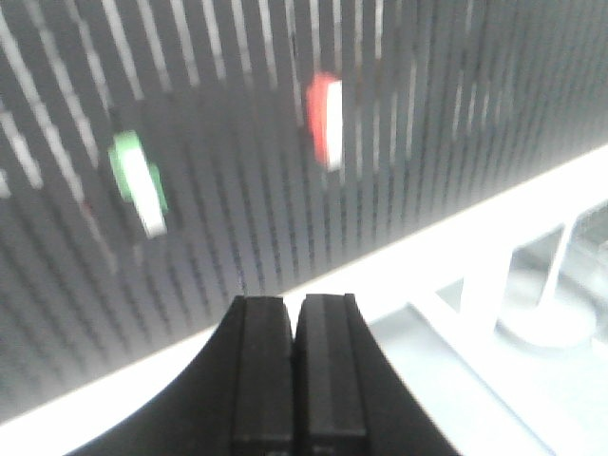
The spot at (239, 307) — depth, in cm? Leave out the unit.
10.5

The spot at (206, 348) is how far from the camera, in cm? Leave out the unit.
9.0

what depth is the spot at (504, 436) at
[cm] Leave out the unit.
110.1

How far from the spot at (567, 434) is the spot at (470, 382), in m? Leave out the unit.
0.235

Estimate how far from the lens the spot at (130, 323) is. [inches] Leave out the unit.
13.4

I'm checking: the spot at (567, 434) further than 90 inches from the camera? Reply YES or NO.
NO

